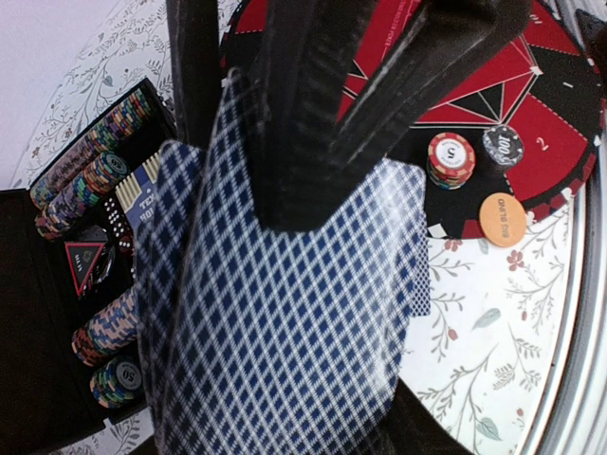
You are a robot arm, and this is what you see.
is the camera less than 48 cm away from the spot at pixel (120, 282)
Reply YES or NO. -> YES
The spot at pixel (505, 147) is less than 38 cm from camera, true? Reply YES or NO. -> YES
What's the range from the camera to the spot at pixel (79, 21) (centimetres)? Round it. -> 38 cm
Range to the spot at pixel (556, 152) (centimetres)? Round it. -> 25 cm
From the camera, how far is the spot at pixel (296, 359) (centimetres)? Round it. -> 6 cm
What is the depth value of the spot at pixel (343, 383) (centimetres)? Round it. -> 7 cm
